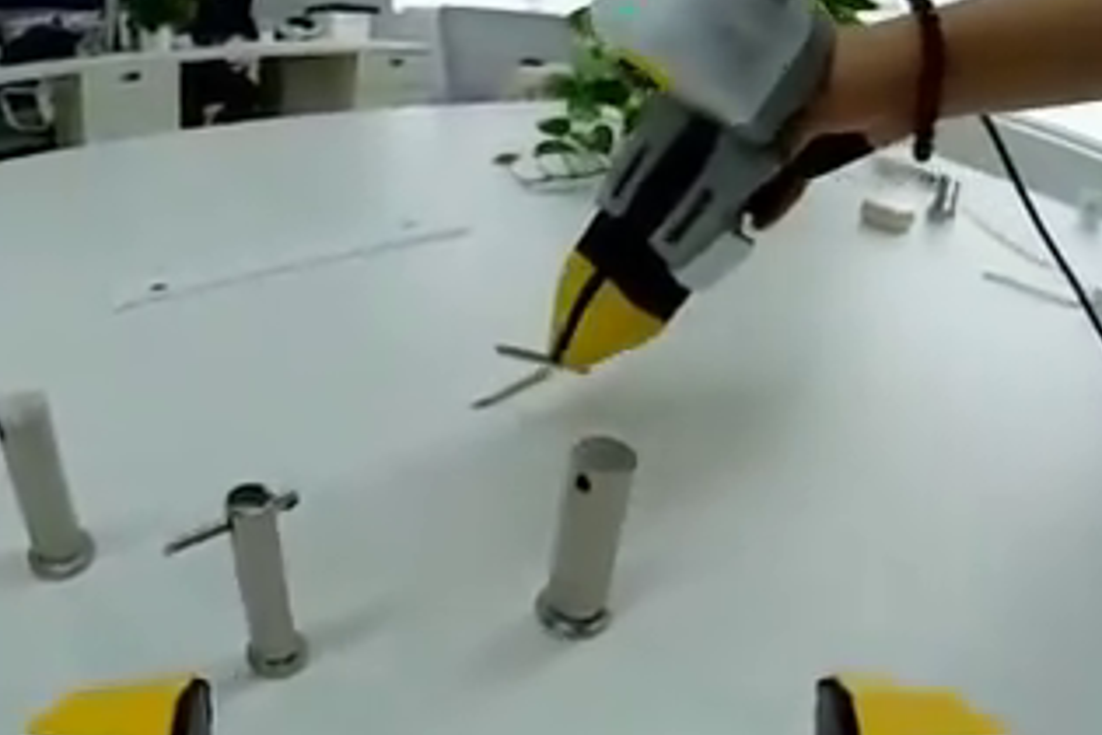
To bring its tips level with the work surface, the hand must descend 7.8 centimetres.
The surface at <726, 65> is 17.4 centimetres above the work surface.
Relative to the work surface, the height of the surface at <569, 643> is 0.0 centimetres.
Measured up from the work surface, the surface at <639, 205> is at 10.7 centimetres.
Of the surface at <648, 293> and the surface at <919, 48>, the surface at <648, 293> is lower.
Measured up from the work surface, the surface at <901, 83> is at 18.2 centimetres.
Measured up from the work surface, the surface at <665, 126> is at 14.2 centimetres.
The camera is 18.2 centimetres above the work surface.
